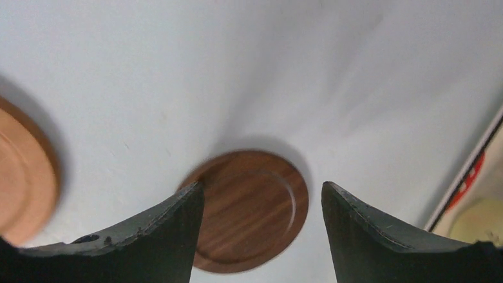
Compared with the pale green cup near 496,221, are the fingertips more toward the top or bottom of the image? top
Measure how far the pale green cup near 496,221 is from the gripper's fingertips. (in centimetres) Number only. 20.8
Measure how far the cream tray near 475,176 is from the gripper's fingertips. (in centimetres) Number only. 20.6
